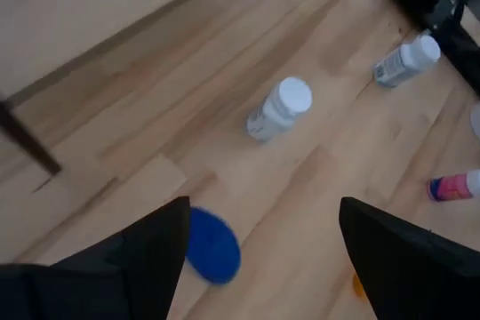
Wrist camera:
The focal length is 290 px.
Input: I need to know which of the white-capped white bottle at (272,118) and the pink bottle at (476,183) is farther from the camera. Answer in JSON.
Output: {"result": "pink bottle"}
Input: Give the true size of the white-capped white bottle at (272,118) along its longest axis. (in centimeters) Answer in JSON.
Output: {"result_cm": 9}
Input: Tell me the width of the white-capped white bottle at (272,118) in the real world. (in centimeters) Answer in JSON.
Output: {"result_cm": 4}
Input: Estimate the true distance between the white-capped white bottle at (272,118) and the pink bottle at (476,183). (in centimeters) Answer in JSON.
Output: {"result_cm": 31}
